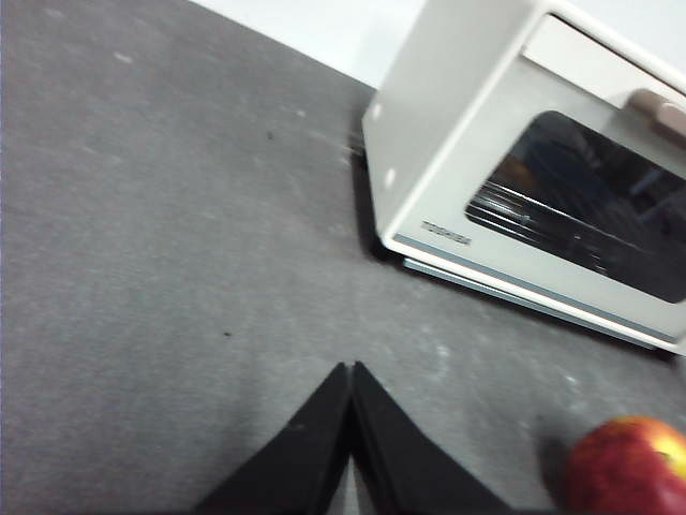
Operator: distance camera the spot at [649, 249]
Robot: 15 in
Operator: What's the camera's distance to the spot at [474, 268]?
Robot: 15 in
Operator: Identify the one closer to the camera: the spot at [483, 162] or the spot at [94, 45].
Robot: the spot at [483, 162]
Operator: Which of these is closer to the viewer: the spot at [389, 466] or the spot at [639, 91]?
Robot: the spot at [389, 466]
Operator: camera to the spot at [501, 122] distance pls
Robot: 12 in
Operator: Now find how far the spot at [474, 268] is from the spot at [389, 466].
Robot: 12 in
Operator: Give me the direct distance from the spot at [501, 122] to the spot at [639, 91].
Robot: 3 in
